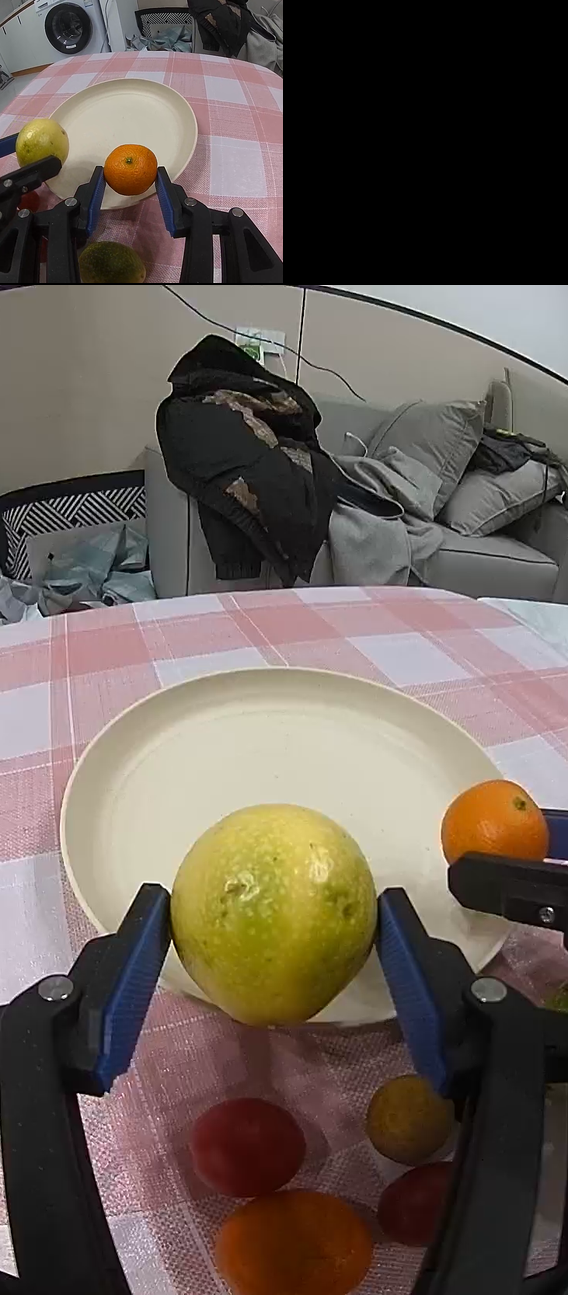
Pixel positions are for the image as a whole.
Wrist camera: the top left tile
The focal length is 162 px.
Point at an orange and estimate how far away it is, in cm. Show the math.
Position in the image: (130, 169)
Opposite edges: (103, 168), (157, 172)
Span in pixels = sqrt((157 - 103)^2 + (172 - 168)^2) = 54 px
Actual span: about 3.7 cm
Distance = focal length * actual span / span in pixels = 162 * 3.7 / 54 = 11.1 cm
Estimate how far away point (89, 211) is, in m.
0.071
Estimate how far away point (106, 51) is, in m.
1.151
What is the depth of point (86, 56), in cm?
42.0
